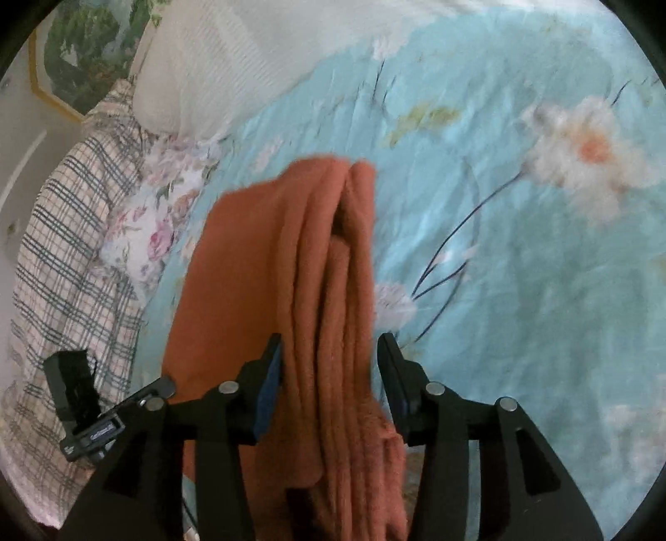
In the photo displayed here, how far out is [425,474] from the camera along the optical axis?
0.047m

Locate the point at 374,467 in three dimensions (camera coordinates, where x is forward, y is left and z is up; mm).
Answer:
(87, -19, -83)

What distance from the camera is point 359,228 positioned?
13.6 centimetres

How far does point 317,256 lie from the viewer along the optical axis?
12.9 cm

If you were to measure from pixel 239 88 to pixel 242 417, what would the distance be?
0.532 metres

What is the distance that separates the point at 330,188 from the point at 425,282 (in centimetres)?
7.8

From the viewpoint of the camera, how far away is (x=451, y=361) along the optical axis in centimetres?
11.3

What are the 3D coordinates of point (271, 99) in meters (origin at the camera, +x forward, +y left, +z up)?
(0.402, 0.114, 0.337)

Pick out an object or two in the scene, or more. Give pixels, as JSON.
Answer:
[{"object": "plaid cover", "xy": [61, 250]}]

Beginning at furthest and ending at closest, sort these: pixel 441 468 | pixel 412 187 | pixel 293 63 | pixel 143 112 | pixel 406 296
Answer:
pixel 143 112
pixel 293 63
pixel 412 187
pixel 406 296
pixel 441 468

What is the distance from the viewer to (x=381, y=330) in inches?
5.75

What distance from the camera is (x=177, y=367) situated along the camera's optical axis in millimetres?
198

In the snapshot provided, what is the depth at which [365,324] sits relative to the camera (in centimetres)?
12.0

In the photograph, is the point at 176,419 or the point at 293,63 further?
the point at 293,63

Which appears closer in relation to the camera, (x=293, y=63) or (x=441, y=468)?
(x=441, y=468)

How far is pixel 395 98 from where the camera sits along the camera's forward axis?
207mm

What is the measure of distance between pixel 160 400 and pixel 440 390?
0.307 ft

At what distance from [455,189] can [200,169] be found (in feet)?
1.896
